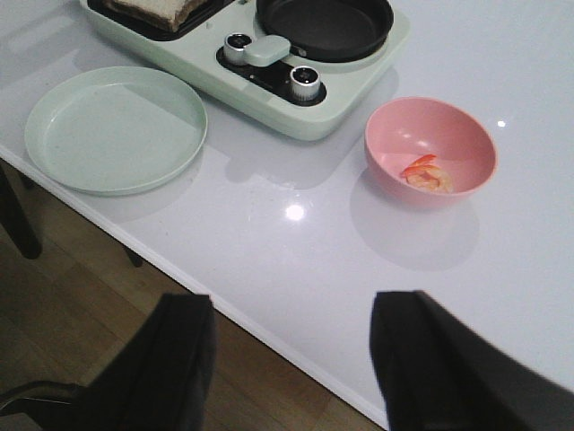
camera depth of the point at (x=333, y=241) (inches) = 17.3
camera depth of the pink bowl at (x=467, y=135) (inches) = 18.7
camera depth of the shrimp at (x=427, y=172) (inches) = 18.6
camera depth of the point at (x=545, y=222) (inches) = 18.7
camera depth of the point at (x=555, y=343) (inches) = 15.7
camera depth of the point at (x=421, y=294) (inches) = 4.5
